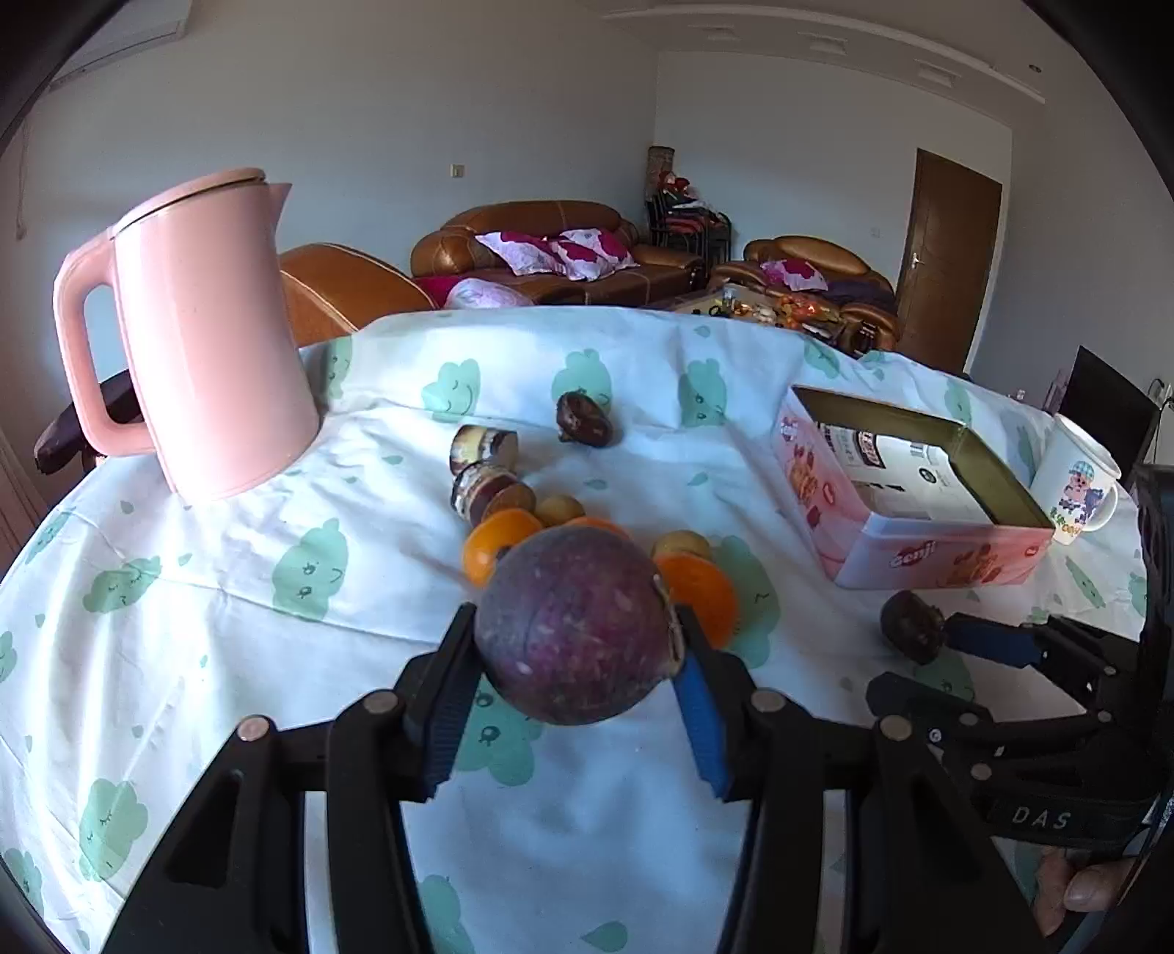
Scanning the image from left to right, is the pink kettle passed before the dark brown fruit at (580,419)? Format: JSON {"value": "yes"}
If the gripper ignored the item closer to the image's bottom edge, which of the pink kettle or the large round purple fruit at (577,630) would it pick? Format: JSON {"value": "the pink kettle"}
Would sliding the large round purple fruit at (577,630) a little rightward in the image bring it nearer to the pink kettle? Format: JSON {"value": "no"}
Compared with the large round purple fruit at (577,630), does the pink kettle need the focus ring turned more toward infinity? Format: JSON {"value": "yes"}
If a portrait-mode effect kept the foreground crisp and blurred the background, which of the large round purple fruit at (577,630) or the pink kettle would end up blurrier? Format: JSON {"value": "the pink kettle"}
